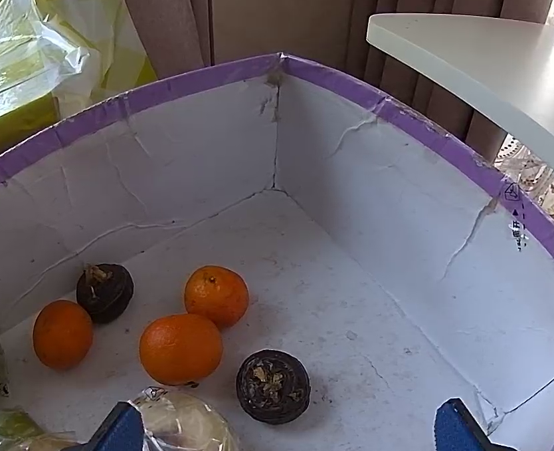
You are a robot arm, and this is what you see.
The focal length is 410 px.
Is the point at x=216, y=245 nearer than 20 centimeters to the camera or not? Return a boolean. false
quick q: the point at x=70, y=285 under 10 centimeters from the cam? Return a boolean. false
Estimate the distance from the camera to the point at x=145, y=362. (in cm) 19.9
Could you figure out which of the point at x=373, y=8 and the point at x=131, y=56 is farther away? point at x=373, y=8
